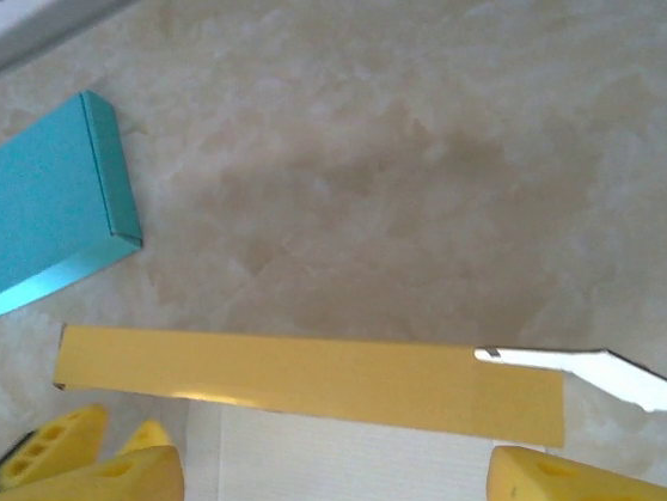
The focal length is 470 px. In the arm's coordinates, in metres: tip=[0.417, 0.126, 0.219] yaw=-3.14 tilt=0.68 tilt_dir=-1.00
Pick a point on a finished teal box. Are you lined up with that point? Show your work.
Finished teal box: at (43, 215)
Spot straight below the gripper: (417, 418)
Error right in the picture ≈ -0.334 m
Error up in the picture ≈ 0.131 m
Picture right, in the arm's axes = (cos(yaw), sin(yaw)) = (cos(-3.14), sin(-3.14)) = (-1.000, -0.002)
Picture up, in the arm's axes = (-sin(yaw), cos(yaw)) = (0.002, -1.000)
Move = error right × picture right + error up × picture up = -0.334 × (-1.000, -0.002) + 0.131 × (0.002, -1.000) = (0.334, -0.130) m
New position = tip + move = (0.417, 0.126) + (0.334, -0.130) = (0.751, -0.004) m
Distance to move = √(0.334² + (-0.130)²) = 0.358 m
Lined up (within 0.02 m)? 0.358 ≥ 0.02, so no
